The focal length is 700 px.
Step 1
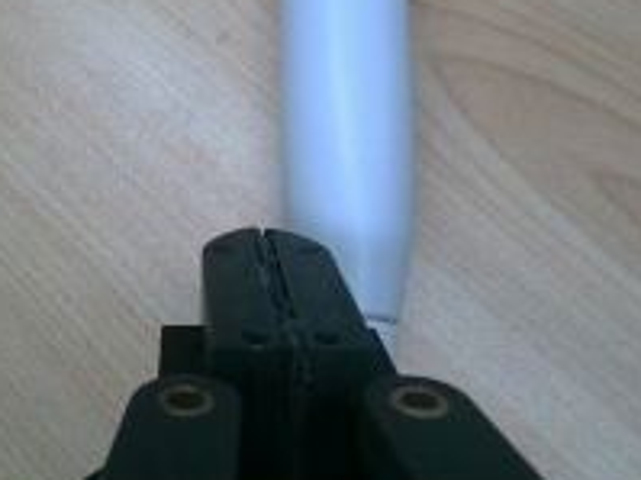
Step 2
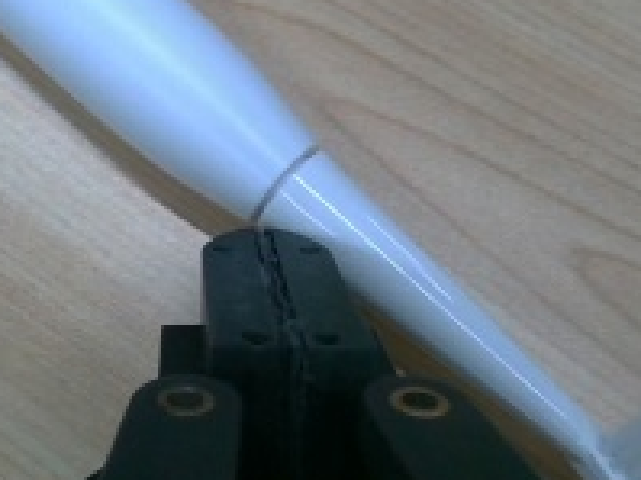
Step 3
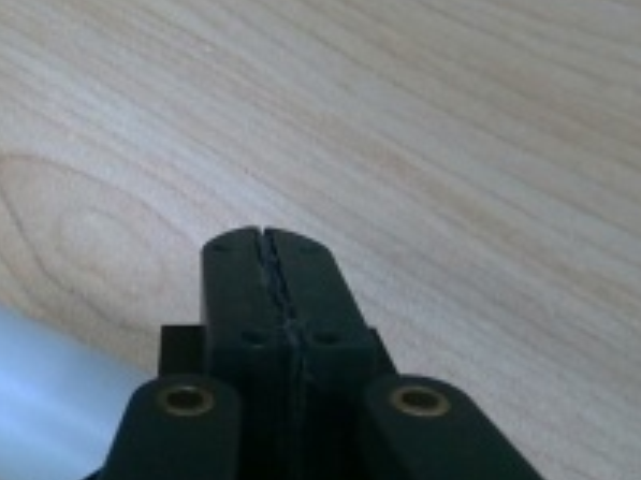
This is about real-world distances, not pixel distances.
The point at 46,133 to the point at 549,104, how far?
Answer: 3.8 in
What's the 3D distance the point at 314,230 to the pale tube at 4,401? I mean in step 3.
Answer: 2.4 in
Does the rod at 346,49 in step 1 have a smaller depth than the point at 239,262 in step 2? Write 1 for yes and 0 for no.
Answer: 0
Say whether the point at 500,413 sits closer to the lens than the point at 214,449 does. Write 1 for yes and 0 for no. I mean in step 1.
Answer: 0
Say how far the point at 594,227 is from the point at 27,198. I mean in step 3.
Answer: 4.1 in
